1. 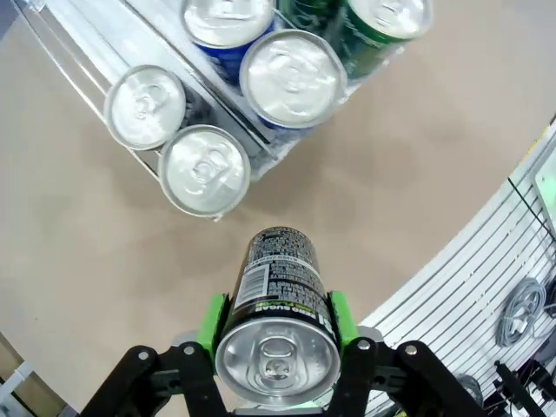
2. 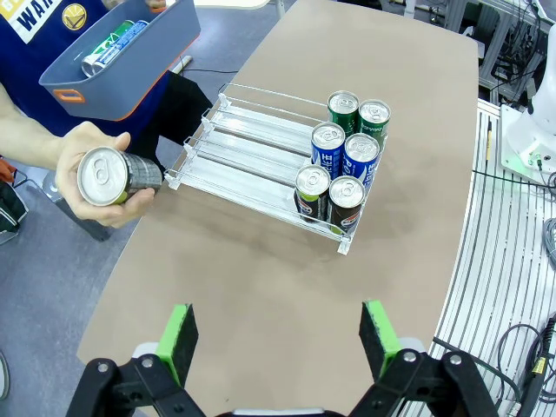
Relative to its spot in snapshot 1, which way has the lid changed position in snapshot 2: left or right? Right.
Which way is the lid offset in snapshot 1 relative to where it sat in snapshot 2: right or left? Left.
